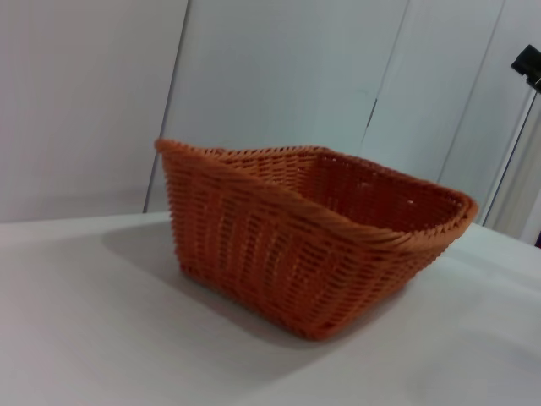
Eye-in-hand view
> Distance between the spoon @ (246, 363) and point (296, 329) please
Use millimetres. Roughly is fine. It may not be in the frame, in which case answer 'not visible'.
not visible
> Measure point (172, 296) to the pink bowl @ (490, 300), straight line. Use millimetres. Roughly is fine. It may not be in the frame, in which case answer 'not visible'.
not visible
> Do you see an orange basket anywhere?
Yes.
